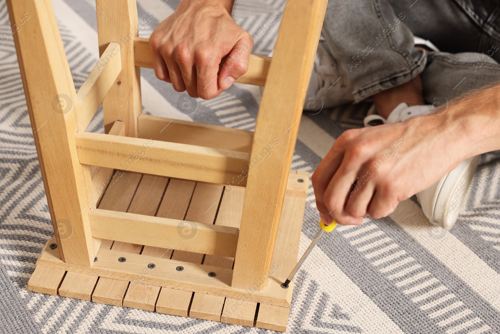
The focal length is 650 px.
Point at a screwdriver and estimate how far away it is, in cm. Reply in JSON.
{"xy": [309, 251], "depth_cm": 76.6}
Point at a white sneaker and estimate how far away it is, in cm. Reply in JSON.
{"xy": [444, 188], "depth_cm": 87.7}
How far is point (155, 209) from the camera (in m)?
0.859
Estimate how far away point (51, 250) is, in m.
0.786
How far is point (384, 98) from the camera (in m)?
1.106
